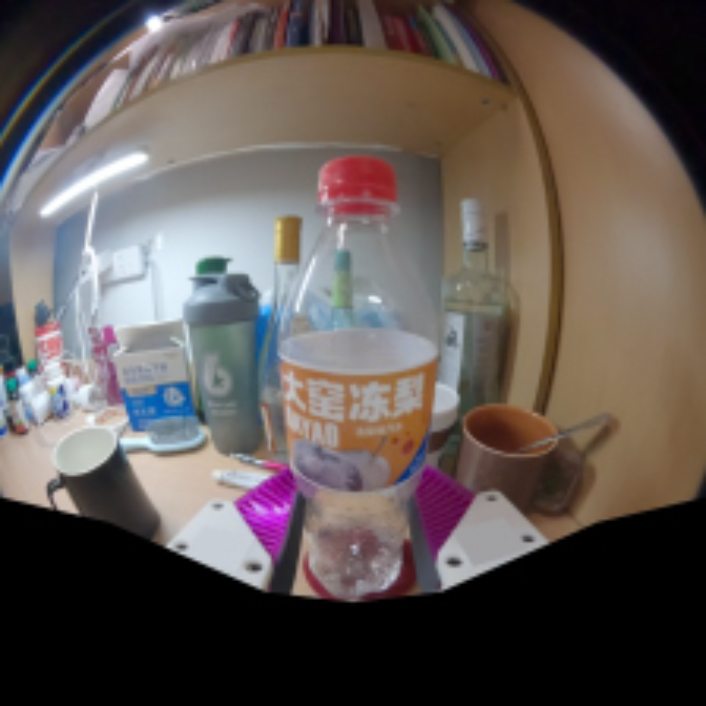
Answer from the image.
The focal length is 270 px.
Between the surface at 534,288 and the surface at 225,417, the one that comes first in depth is the surface at 534,288.
Of the surface at 209,149 and the surface at 196,256, the one sitting further away is the surface at 196,256.
The camera is separated from the surface at 297,335 by 3 inches.
